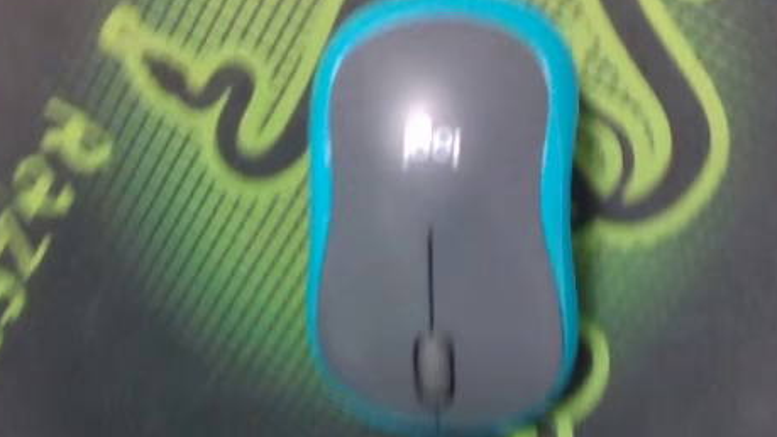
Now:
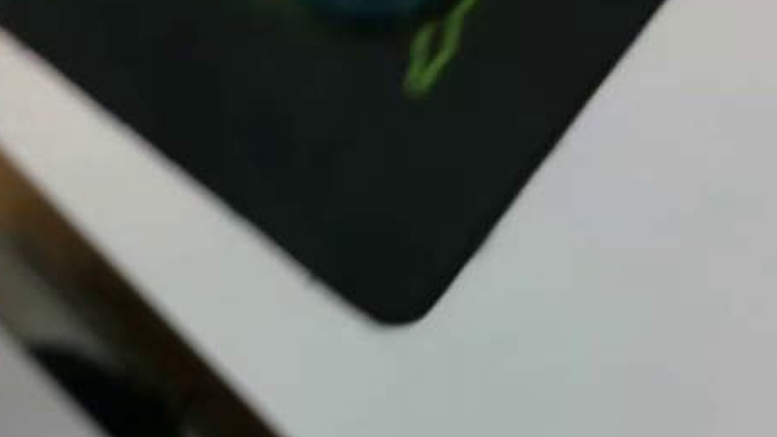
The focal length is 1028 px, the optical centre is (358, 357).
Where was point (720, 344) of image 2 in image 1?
out of view
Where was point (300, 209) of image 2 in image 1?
out of view
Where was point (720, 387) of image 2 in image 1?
out of view
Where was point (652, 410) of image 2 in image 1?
out of view
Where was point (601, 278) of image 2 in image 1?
out of view
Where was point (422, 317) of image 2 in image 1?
out of view
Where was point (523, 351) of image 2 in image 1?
out of view
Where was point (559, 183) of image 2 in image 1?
out of view
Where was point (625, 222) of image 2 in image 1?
out of view
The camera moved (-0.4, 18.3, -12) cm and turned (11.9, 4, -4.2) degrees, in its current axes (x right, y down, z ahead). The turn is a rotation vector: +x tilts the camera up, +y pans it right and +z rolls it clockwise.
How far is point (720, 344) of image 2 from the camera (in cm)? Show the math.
Same point in image 1: out of view, so can't triangulate
Depth ≈ 34.3 cm
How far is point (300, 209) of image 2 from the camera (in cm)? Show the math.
Same point in image 1: out of view, so can't triangulate
Depth ≈ 36.2 cm
